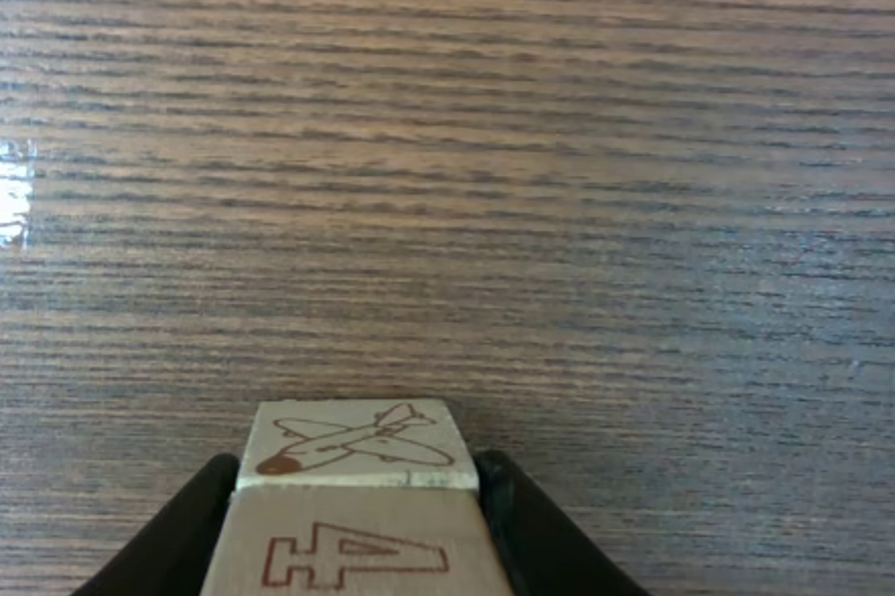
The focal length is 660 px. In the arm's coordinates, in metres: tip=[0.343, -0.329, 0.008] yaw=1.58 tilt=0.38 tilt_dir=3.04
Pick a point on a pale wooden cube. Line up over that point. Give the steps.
Pale wooden cube: pixel (360, 444)
Where the gripper would land: (355, 487)
Error right in the image ≈ 0.000 m
Error up in the image ≈ 0.007 m
Image right, in the arm's axes = (cos(yaw), sin(yaw)) = (cos(1.58), sin(1.58)) = (-0.009, 1.000)
Image up, in the arm's axes = (-sin(yaw), cos(yaw)) = (-1.000, -0.009)
Move = error right · image right + error up · image up = 0.000 · (-0.009, 1.000) + 0.007 · (-1.000, -0.009) = (-0.007, 0.000) m
Goal = tip + move = (0.343, -0.329) + (-0.007, 0.000) = (0.336, -0.329) m
Distance to move = √((-0.007)² + 0.000²) = 0.007 m
Lined up already (within 0.02 m)? 0.007 < 0.02, so yes
